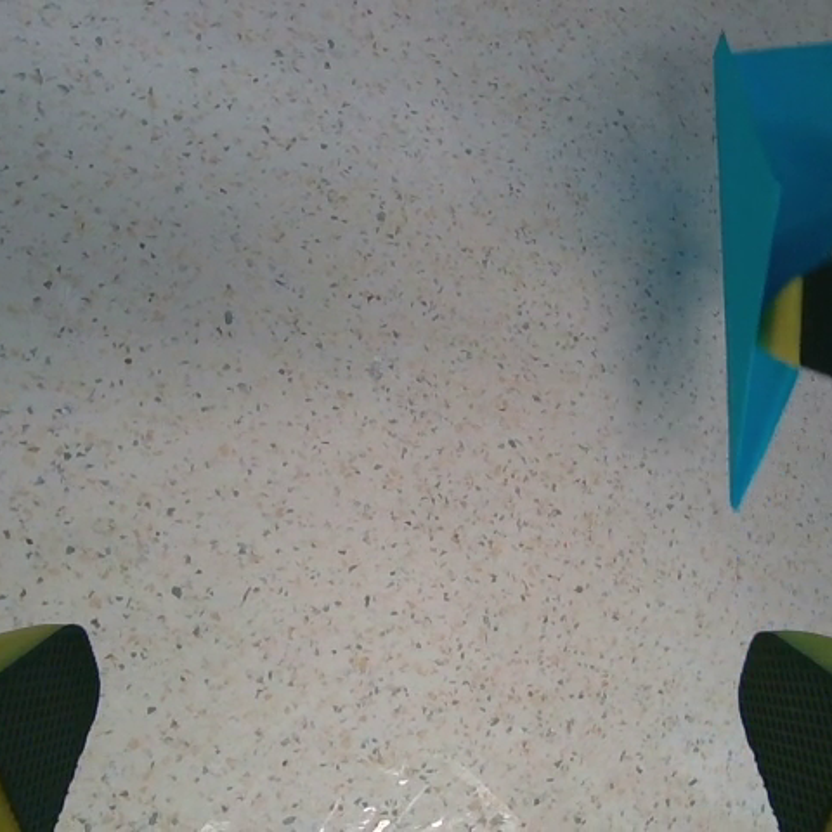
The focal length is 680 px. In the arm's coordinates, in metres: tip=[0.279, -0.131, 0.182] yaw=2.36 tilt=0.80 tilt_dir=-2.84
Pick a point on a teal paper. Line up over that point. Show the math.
Teal paper: at (801, 111)
Spot straight below the gripper: (211, 598)
Gap right in the picture ~ 0.225 m
Gap up in the picture ~ 0.211 m
Picture right, in the arm's axes = (cos(yaw), sin(yaw)) = (cos(2.36), sin(2.36)) = (-0.710, 0.704)
Picture up, in the arm's axes = (-sin(yaw), cos(yaw)) = (-0.704, -0.710)
Move = gap right * picture right + gap up * picture up = 0.225 * (-0.710, 0.704) + 0.211 * (-0.704, -0.710) = (-0.308, 0.009) m
Goal = tip + move = (0.279, -0.131) + (-0.308, 0.009) = (-0.029, -0.122) m
Length of the move = sqrt((-0.308)**2 + 0.009**2) = 0.308 m
Lined up before the move (within 0.02 m)? 0.308 >= 0.02, so no
